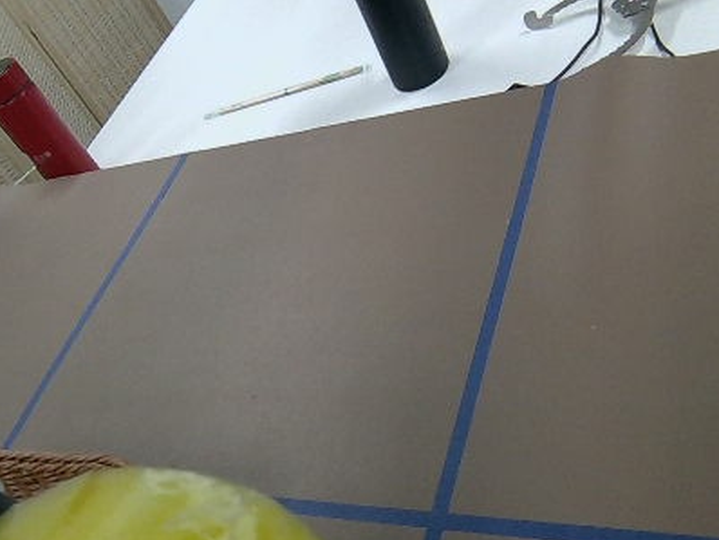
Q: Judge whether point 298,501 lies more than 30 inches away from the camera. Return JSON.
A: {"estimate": false}
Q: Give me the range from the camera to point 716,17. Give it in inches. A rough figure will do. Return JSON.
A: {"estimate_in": 34}
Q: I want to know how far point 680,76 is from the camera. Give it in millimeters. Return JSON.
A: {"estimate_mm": 646}
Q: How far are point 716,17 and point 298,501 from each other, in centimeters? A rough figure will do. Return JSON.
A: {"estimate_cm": 65}
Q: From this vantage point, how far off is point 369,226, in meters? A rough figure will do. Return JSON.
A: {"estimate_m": 0.68}
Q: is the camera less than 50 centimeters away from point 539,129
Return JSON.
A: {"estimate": false}
